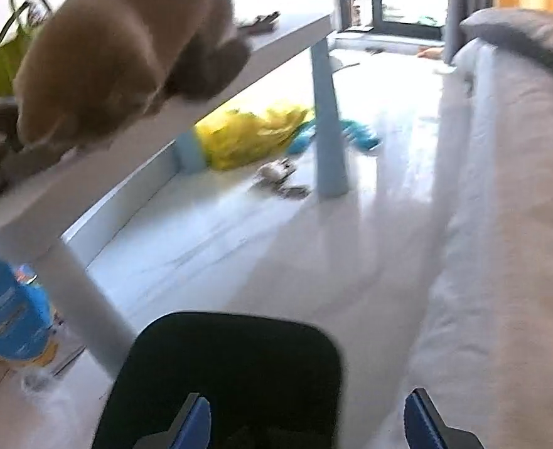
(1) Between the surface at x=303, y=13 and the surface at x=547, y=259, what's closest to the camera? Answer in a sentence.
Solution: The surface at x=303, y=13 and the surface at x=547, y=259 differ in depth, and the closer of them is the surface at x=547, y=259.
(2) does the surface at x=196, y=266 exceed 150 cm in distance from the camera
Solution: No
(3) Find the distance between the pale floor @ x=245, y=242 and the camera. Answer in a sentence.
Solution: In this image, the depth of the pale floor @ x=245, y=242 is roughly 88.0 cm.
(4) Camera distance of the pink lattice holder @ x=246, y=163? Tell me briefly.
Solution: There isn't a pink lattice holder in this view.
